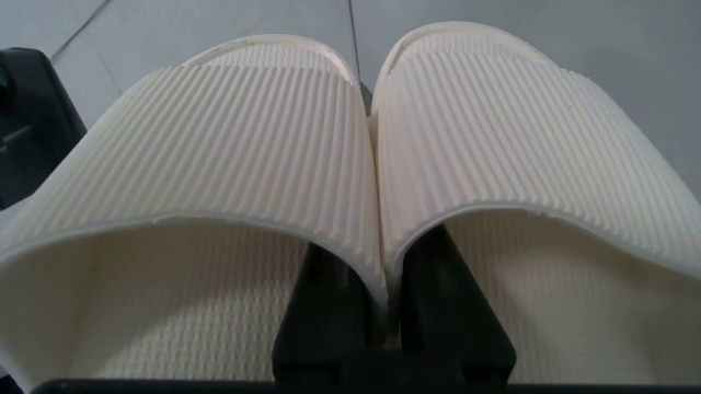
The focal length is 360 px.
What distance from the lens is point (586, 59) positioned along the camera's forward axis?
36.8 centimetres

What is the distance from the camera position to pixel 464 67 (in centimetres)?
13.1

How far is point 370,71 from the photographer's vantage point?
59.7 centimetres

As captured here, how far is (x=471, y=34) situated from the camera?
0.178 m
